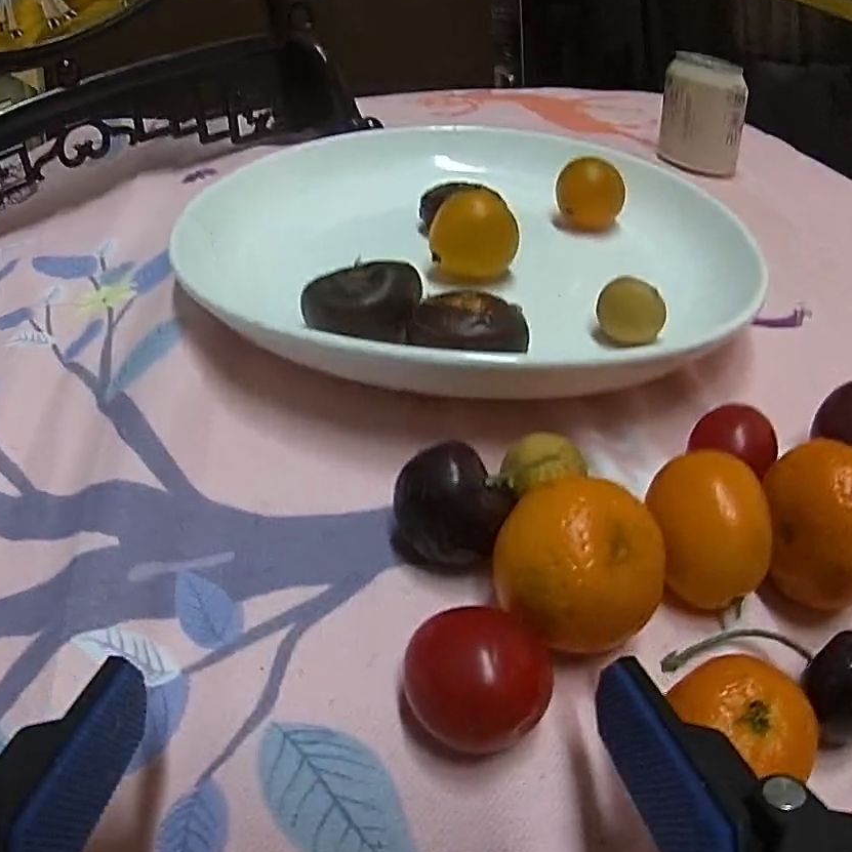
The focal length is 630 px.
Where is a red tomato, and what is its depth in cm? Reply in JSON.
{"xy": [479, 679], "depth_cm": 11.8}
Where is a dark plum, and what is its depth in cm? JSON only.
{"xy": [450, 512], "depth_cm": 15.0}
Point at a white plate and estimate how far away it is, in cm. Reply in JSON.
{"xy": [319, 206], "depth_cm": 30.7}
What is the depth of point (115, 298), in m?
0.277
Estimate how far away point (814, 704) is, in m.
0.112
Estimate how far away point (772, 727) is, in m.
0.098
